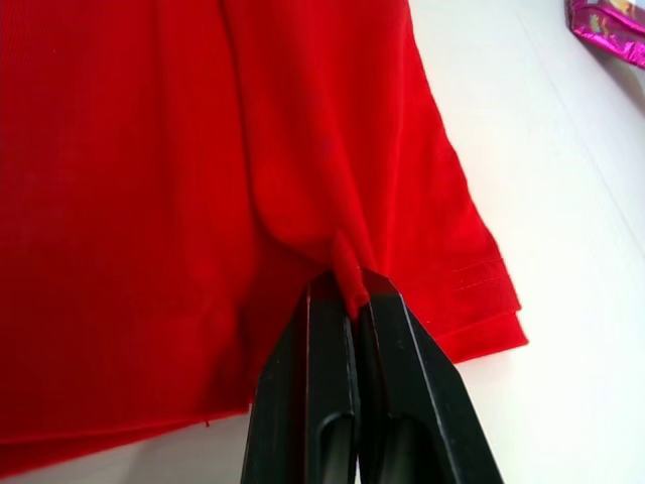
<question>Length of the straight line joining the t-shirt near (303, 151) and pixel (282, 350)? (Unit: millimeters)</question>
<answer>Straight line: 59 millimeters.</answer>
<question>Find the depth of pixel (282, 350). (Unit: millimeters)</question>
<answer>65 millimeters or so.</answer>
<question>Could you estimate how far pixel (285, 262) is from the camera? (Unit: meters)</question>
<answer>About 0.099 meters from the camera.</answer>
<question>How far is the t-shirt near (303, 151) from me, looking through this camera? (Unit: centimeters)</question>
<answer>The camera is 10.7 centimeters from the t-shirt near (303, 151).</answer>
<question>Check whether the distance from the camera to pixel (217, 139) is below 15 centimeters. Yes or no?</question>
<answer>yes</answer>
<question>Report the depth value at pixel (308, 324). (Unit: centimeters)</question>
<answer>Maybe 6.7 centimeters.</answer>
